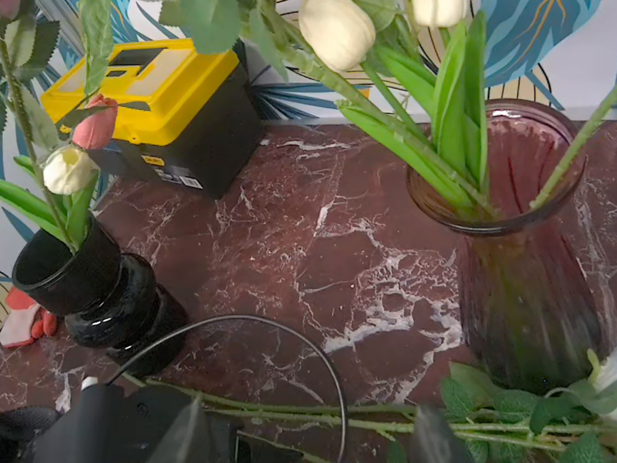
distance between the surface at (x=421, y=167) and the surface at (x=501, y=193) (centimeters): 7
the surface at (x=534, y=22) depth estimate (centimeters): 51
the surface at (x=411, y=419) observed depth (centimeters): 43
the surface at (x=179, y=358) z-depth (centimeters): 58
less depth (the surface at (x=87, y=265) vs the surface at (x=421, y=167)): surface at (x=421, y=167)
